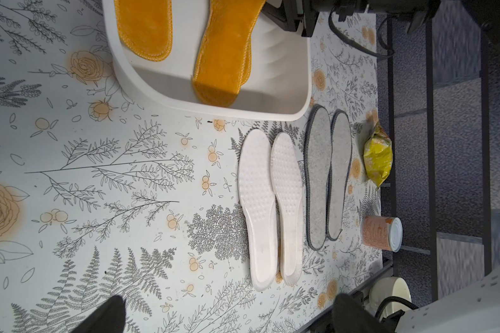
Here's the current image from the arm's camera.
From the camera's view, is the gripper positioned to the right of the white insole at pixel column 258, row 201?
=> no
Image-space vertical direction needed to move the white insole at pixel column 258, row 201 onto the orange insole at pixel column 221, row 72: up or down?
=> up
Does pushing the gripper 10 cm ahead make its fingertips overshoot the white insole at pixel column 258, row 201?
=> no
